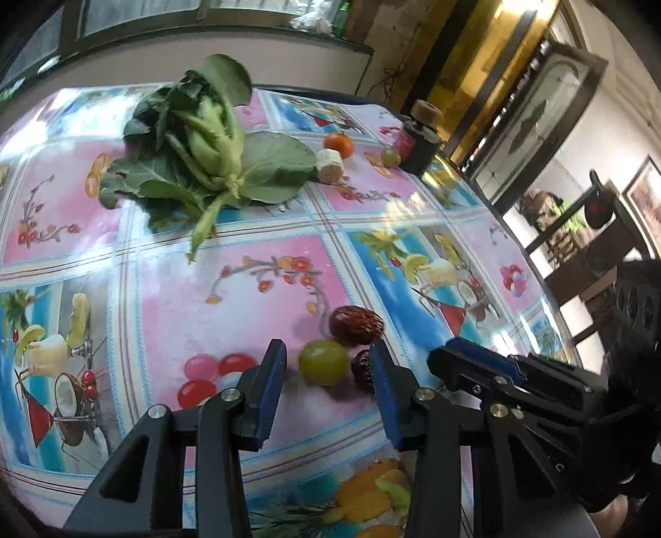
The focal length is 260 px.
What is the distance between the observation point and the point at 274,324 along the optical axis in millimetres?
130

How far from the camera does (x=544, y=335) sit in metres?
0.194

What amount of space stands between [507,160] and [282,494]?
208.4cm

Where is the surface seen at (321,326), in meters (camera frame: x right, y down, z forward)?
(-0.005, 0.032, 0.138)

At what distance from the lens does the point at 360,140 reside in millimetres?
295

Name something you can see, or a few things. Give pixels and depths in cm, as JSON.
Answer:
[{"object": "small dark date", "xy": [363, 367], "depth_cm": 12.1}, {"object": "leafy green vegetable", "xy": [206, 152], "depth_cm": 15.1}, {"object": "green grape", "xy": [323, 361], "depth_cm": 11.1}, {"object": "large red date", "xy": [356, 325], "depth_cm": 12.8}, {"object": "orange", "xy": [339, 145], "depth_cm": 23.5}]

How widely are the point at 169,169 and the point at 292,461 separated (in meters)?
0.212

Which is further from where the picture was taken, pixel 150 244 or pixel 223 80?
pixel 223 80

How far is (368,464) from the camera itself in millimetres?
100

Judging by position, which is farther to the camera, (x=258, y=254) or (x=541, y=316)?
(x=541, y=316)

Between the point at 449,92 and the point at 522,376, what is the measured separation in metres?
1.172

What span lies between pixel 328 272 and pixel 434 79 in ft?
3.958

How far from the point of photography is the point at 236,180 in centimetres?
16.5

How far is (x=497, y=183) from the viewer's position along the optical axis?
1.555m

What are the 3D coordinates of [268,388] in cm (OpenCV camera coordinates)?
(-2.2, 4.2, 8.1)

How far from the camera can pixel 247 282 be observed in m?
0.139

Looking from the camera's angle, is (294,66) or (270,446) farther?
(294,66)

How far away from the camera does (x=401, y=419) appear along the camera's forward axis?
6.8cm
